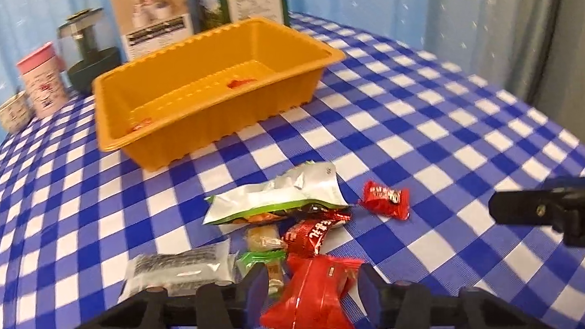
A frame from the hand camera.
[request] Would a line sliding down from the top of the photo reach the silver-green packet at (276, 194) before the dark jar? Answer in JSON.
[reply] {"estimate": "no"}
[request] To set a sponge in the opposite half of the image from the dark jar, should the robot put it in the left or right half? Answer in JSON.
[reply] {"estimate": "right"}
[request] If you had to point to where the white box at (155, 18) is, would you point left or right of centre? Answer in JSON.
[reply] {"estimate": "left"}
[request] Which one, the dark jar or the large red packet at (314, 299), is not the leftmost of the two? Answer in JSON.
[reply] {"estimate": "the large red packet"}
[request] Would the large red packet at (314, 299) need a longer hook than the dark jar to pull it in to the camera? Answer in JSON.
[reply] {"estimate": "no"}
